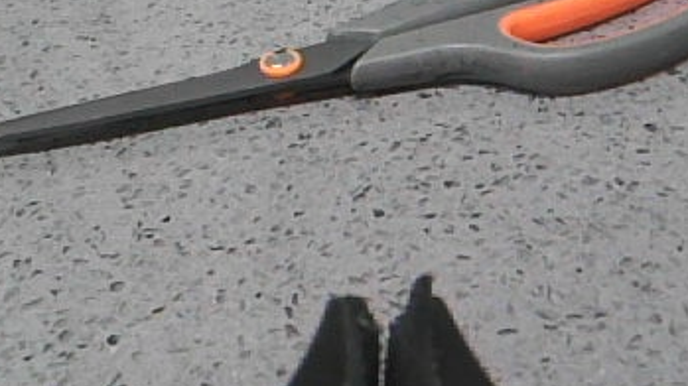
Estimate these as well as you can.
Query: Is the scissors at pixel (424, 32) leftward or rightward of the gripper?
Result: right
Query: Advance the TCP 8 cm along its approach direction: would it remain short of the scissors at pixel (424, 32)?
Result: yes
